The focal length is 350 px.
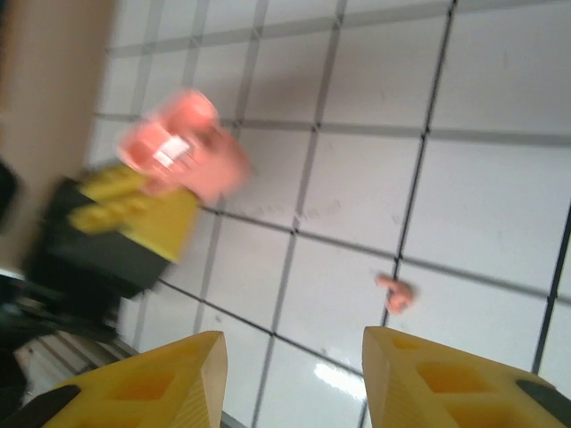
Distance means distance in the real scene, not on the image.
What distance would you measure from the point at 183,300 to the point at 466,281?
29.9 centimetres

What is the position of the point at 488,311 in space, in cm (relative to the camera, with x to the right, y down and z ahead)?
(14.0, 6.5, 24.1)

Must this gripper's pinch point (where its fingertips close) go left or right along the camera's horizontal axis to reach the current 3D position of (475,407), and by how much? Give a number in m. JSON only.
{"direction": "right", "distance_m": 0.029}

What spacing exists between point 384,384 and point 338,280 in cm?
23.4

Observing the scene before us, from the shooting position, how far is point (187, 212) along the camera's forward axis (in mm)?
189

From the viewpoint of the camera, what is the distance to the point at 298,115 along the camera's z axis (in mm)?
343

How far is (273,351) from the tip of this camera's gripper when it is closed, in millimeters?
260

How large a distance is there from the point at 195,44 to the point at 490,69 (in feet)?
1.11

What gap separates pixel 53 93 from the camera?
1.853 feet

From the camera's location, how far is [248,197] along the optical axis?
1.209 ft

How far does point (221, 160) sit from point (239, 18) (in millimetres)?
297

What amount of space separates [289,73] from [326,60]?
42 mm

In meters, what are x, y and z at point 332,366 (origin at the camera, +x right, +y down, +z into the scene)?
(0.040, 0.128, 0.301)

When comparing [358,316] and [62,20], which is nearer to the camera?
[358,316]

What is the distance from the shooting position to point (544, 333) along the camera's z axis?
223 millimetres

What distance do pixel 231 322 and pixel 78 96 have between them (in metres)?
0.48

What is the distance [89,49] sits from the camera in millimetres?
592

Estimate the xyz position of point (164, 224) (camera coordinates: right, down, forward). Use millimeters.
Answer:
(-62, 3, 182)

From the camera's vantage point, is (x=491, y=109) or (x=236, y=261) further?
(x=236, y=261)

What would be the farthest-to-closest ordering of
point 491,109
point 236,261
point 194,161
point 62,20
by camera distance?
point 62,20
point 236,261
point 491,109
point 194,161

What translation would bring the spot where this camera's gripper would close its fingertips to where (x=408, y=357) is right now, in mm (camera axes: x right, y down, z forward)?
(23, -6, -22)

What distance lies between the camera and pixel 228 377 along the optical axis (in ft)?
1.19

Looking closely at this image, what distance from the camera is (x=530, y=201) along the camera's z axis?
23.3 cm

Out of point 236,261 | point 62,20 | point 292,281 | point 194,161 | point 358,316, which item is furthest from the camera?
point 62,20

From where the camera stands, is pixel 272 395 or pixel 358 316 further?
pixel 272 395

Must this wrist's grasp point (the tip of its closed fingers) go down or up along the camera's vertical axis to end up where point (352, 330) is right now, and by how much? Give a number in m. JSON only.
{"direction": "down", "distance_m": 0.060}

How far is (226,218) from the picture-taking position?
38.3 cm
